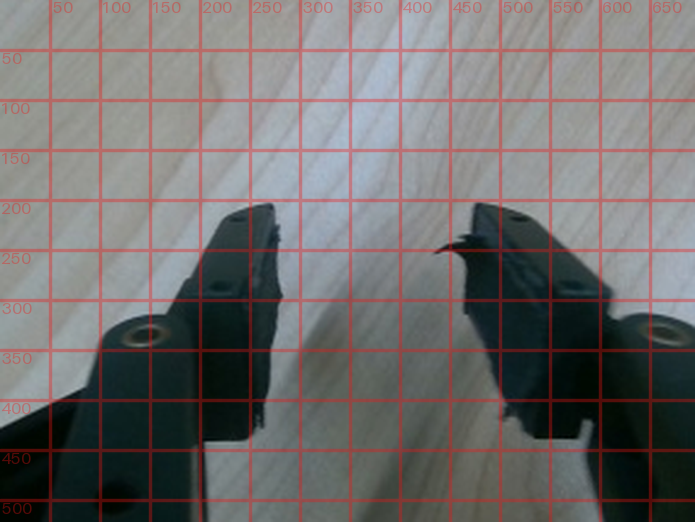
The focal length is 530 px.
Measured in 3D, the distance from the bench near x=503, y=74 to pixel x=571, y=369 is 8.8 centimetres.
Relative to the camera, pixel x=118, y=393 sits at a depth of 6.2 centimetres.
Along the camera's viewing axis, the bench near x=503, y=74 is 13.6 centimetres out.
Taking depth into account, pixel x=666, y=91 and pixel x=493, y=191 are 5.0 centimetres apart.
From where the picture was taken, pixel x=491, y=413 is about 10.8 centimetres away.
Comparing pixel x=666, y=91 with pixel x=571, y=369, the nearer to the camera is pixel x=571, y=369.
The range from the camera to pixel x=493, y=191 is 12.5 centimetres.
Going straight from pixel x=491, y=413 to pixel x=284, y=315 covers 4.9 centimetres.
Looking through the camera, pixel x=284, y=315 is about 12.1 centimetres away.
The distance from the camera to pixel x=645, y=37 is 13.5 centimetres.
